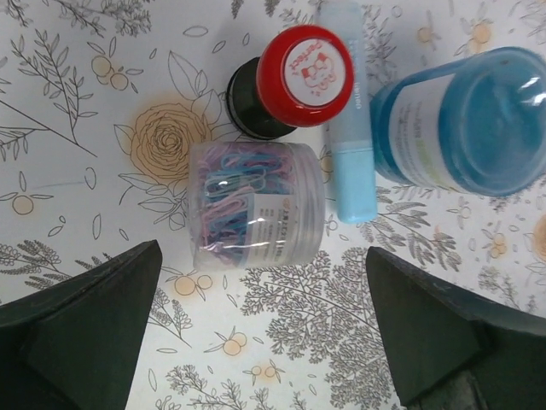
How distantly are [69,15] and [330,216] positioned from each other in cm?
16.9

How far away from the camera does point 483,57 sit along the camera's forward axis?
0.510 ft

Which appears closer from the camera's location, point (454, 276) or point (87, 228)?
point (87, 228)

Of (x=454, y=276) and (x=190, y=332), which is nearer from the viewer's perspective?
(x=190, y=332)

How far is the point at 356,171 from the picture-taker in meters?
0.201

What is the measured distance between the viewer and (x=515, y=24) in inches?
9.43

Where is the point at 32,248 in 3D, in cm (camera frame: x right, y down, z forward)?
(-11.9, 2.1, 17.7)

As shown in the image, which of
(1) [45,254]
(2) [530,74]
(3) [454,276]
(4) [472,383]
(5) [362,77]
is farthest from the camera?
(3) [454,276]

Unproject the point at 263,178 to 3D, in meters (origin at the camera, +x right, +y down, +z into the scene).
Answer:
(-0.004, -0.011, 0.151)

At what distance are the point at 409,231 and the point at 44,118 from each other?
21.5cm

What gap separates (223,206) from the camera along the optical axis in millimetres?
151

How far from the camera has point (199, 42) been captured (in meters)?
0.187

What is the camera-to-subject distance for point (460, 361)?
78 millimetres

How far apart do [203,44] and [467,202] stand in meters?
0.194

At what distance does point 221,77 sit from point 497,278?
233 millimetres

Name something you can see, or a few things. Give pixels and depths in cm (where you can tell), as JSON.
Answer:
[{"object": "pale blue plastic stick", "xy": [350, 128], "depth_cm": 19.9}, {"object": "clear round plastic tub", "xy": [256, 205]}, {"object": "lidded round blue jar", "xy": [469, 120], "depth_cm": 15.5}, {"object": "red-capped black stamp", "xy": [303, 73], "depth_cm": 12.7}]

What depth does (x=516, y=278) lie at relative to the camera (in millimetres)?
268

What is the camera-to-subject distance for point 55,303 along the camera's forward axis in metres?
0.085
